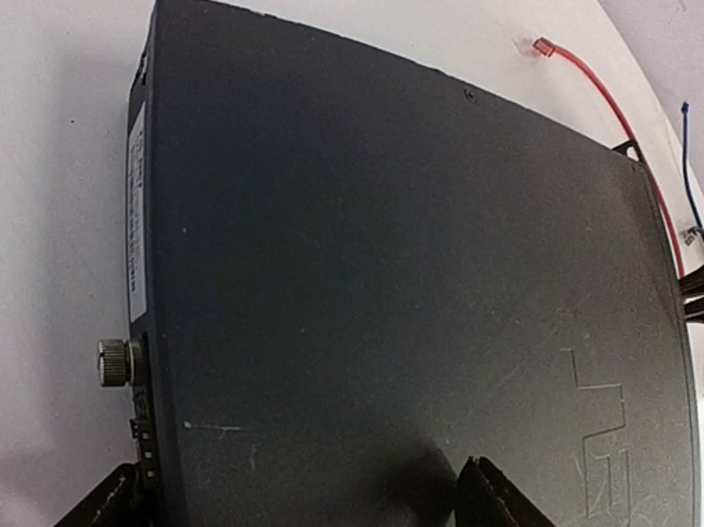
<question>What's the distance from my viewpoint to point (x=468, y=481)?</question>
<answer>I'd estimate 90 millimeters.</answer>
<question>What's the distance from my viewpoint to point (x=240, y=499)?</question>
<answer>I'd estimate 77 millimeters.</answer>
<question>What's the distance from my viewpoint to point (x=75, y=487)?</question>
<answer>I'd estimate 92 millimeters.</answer>
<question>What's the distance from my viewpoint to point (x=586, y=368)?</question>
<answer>I'd estimate 147 millimeters.</answer>
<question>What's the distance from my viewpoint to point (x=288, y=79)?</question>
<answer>I'd estimate 111 millimeters.</answer>
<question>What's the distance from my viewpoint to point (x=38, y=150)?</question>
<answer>I'd estimate 105 millimeters.</answer>
